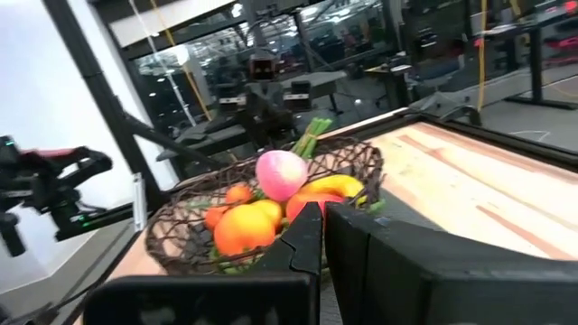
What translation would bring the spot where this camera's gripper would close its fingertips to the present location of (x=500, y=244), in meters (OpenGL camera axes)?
(0.216, -0.072, -0.207)

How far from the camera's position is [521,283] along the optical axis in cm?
3.4

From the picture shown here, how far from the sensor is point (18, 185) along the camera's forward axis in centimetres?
66.1

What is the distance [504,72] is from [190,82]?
3.938 metres

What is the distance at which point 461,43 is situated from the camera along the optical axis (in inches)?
90.01

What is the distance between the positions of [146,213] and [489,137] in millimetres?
790

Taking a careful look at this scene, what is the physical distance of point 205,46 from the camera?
3.523 m

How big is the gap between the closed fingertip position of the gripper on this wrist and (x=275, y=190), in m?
0.324

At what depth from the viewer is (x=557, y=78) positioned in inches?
130.38

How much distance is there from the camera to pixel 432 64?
91.54 inches

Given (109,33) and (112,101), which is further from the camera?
(109,33)

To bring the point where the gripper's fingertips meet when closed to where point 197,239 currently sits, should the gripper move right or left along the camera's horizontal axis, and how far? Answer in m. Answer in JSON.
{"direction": "left", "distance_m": 0.167}

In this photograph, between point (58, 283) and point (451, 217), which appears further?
point (58, 283)

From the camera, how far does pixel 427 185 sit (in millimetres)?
473

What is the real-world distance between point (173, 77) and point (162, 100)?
327mm

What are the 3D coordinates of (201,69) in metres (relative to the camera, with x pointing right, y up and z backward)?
(-1.141, 1.144, -3.589)

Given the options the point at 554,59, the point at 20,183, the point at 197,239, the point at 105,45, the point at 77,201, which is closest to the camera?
the point at 197,239

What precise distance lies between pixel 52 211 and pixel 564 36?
514.5cm

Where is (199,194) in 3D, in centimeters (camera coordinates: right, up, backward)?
(-16.6, -5.7, -51.0)

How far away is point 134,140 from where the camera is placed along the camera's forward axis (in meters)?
0.715

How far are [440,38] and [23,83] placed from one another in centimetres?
331.5

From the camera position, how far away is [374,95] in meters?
3.851

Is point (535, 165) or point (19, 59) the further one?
point (19, 59)

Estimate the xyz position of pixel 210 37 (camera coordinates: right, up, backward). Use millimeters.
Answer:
(-1006, 1499, -3501)

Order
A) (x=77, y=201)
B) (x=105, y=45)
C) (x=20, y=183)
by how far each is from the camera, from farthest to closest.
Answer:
(x=105, y=45) > (x=77, y=201) > (x=20, y=183)

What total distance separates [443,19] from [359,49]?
151.0 centimetres

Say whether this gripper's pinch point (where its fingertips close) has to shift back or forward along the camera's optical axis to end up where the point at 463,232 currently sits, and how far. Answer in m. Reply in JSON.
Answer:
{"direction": "forward", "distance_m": 0.241}
